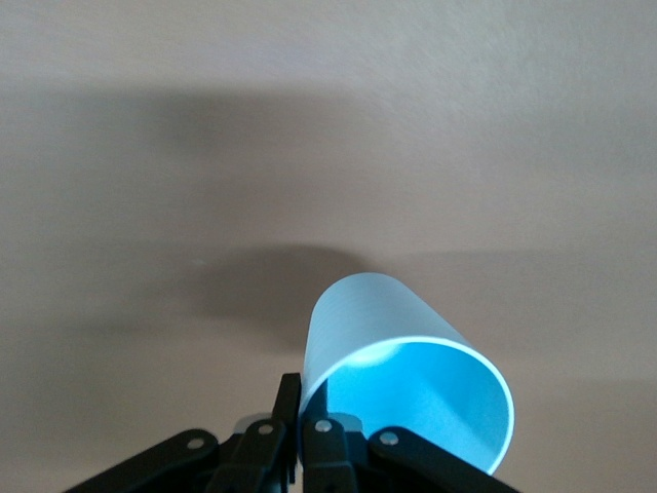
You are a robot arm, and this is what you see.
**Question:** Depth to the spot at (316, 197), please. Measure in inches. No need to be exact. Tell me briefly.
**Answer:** 9 inches or so.

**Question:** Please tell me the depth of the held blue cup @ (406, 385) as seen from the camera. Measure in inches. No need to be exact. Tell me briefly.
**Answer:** Maybe 8 inches.

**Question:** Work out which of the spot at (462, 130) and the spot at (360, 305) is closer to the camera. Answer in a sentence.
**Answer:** The closer one is the spot at (360, 305).

